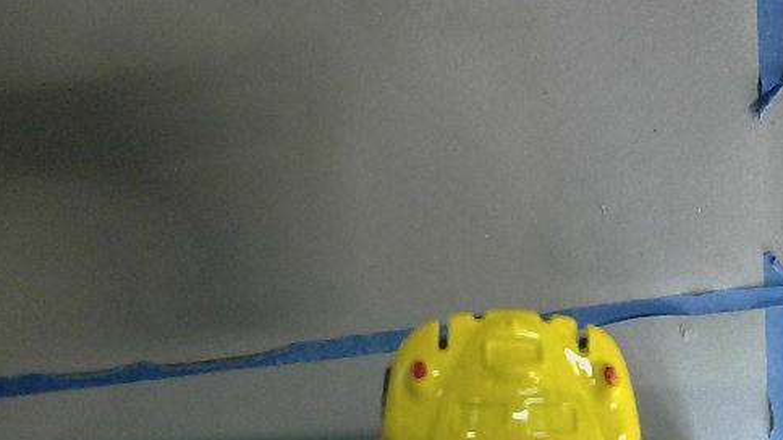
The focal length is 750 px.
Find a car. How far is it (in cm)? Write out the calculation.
Location: (510, 413)
Edge pixels: (384, 420), (638, 420)
Apparent span = 638 - 384 = 254 px
True span ≈ 4.8 cm
Depth = focal length * true span / apparent span = 750 * 4.8 / 254 = 14.2 cm
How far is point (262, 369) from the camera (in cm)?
30.4
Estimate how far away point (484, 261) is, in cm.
28.8
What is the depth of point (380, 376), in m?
0.30
